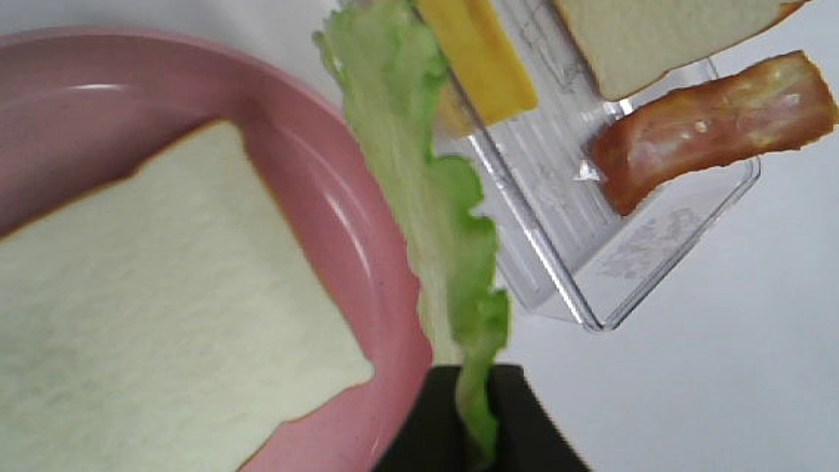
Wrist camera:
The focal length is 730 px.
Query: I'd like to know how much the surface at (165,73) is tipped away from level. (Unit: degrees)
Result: Approximately 53°
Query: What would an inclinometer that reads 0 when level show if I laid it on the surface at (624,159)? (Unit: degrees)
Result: Approximately 6°
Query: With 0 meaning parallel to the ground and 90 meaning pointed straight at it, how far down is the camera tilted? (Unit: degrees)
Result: Approximately 62°
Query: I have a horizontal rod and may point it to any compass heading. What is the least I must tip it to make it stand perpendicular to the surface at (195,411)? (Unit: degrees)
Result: Approximately 89°
